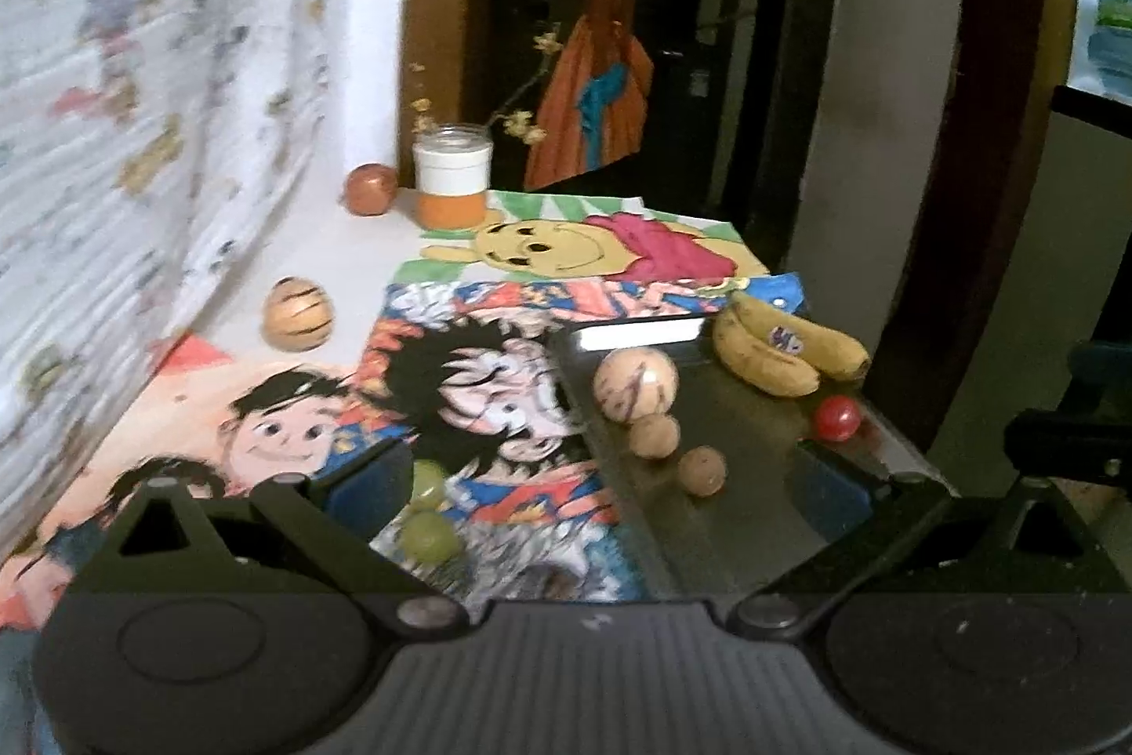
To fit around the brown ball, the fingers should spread 0.03 metres.
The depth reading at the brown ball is 0.31 metres.
